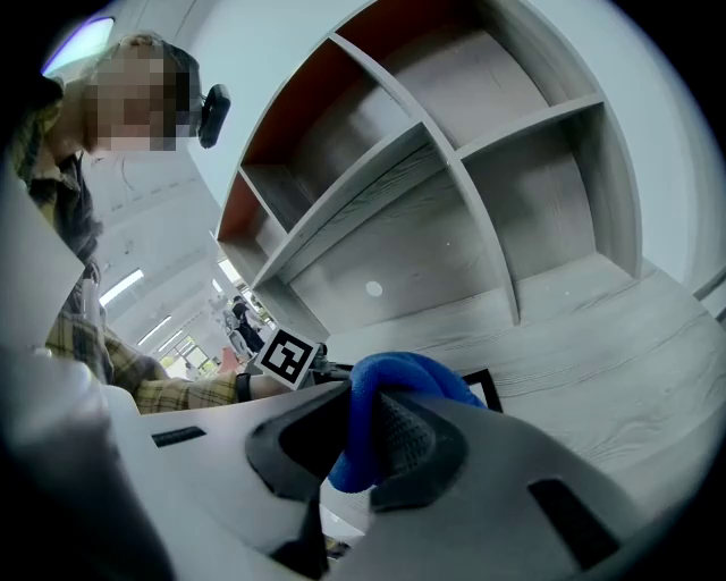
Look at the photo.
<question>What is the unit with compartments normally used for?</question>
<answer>It is normally used for storing or displaying things such as books.</answer>
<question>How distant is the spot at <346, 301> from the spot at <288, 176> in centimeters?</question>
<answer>40.4 cm</answer>
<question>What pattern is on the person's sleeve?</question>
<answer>The sleeve has a plaid pattern.</answer>
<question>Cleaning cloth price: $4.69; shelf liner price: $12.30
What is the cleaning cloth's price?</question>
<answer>$4.69</answer>
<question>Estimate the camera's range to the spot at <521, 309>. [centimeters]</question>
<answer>24.8 cm</answer>
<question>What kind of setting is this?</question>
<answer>A bright indoor room</answer>
